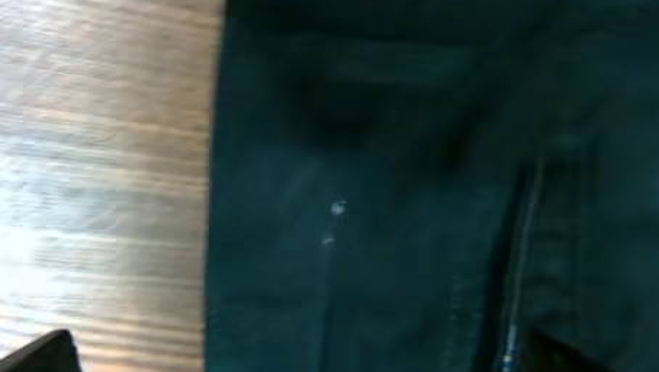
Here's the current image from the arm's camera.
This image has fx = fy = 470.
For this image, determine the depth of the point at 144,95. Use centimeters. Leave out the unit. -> 12.4
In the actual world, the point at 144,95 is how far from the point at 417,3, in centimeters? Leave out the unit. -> 7.8
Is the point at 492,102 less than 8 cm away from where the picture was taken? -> no
